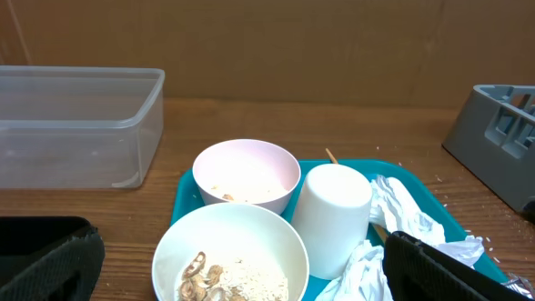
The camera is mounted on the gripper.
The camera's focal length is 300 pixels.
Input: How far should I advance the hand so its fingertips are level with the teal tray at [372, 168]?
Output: ~27.0cm.
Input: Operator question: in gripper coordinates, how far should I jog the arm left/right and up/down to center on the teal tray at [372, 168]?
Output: 17.3cm to the right, then 14.0cm down.
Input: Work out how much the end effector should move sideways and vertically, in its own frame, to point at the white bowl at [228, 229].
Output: 1.5cm to the left, then 12.6cm down.
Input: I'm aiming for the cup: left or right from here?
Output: Right.
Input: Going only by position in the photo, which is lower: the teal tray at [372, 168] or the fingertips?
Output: The fingertips.
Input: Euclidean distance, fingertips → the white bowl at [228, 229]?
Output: ~18.8cm.
